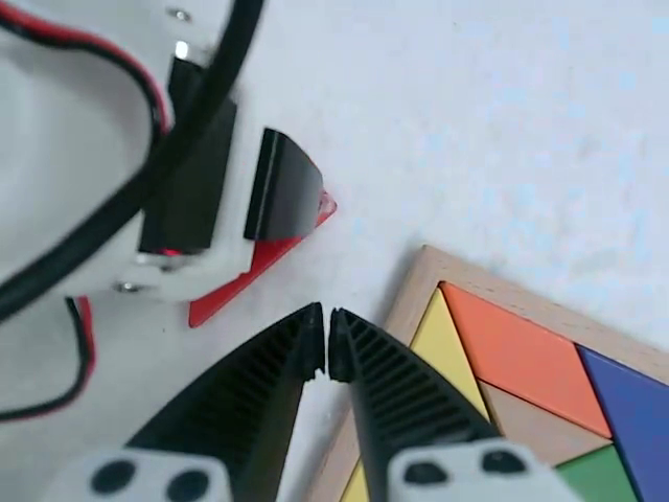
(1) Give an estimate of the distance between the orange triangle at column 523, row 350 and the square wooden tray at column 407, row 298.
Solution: ~1.8 inches
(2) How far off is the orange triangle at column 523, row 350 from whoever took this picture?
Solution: ~6.7 inches
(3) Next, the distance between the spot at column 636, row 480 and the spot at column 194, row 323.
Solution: ~6.5 inches
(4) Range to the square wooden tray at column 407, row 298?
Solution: ~6.8 inches
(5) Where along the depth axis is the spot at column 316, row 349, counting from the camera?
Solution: ~5.0 inches
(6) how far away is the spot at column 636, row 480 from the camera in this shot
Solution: ~6.5 inches
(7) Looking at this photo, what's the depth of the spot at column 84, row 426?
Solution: ~6.7 inches
